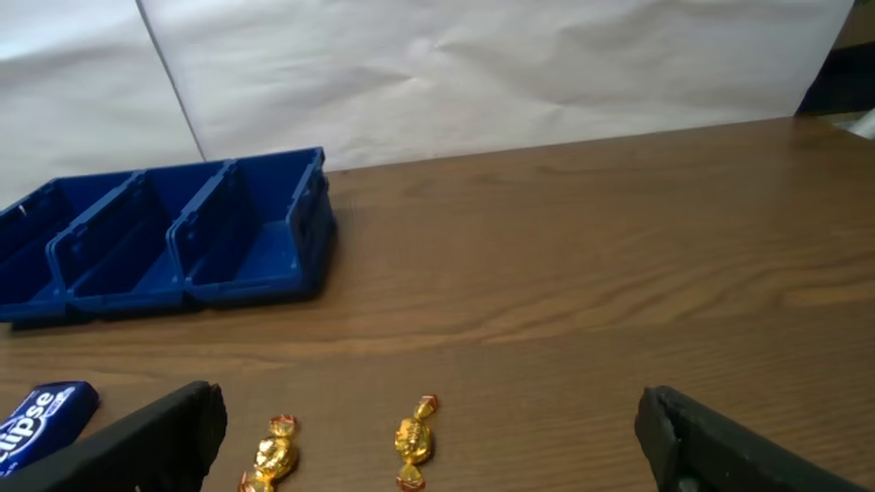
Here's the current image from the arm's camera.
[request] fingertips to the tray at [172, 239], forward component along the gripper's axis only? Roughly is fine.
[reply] 23 cm
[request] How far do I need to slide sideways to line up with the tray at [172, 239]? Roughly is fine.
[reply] Left by 21 cm
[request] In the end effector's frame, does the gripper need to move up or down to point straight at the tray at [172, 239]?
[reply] Down
